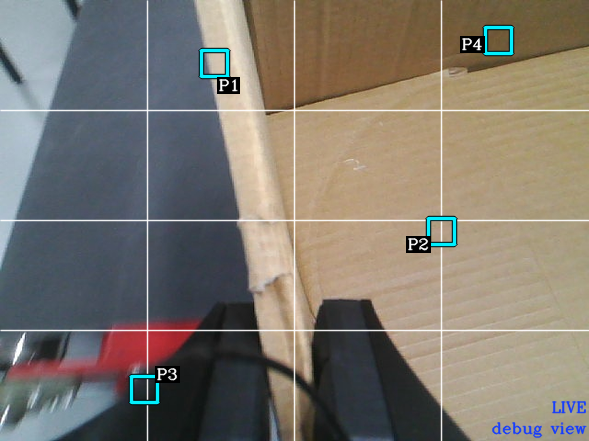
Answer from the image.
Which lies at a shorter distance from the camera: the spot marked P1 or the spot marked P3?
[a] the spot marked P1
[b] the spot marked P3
b
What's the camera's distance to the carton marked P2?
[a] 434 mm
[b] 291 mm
b
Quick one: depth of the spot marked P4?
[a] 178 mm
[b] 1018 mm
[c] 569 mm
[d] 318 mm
d
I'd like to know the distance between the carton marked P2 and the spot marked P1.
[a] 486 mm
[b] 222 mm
b
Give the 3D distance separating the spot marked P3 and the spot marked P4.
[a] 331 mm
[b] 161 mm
a
